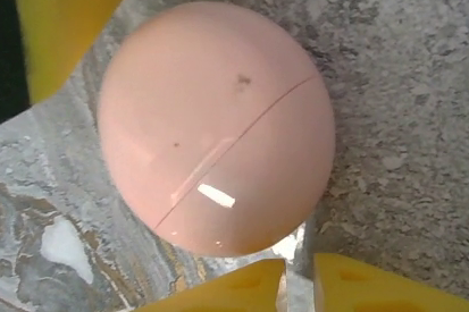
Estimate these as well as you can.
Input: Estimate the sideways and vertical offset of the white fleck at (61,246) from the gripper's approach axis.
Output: Left 70 mm / down 21 mm
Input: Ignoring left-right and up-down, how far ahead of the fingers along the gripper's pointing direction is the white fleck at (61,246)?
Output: 32 mm
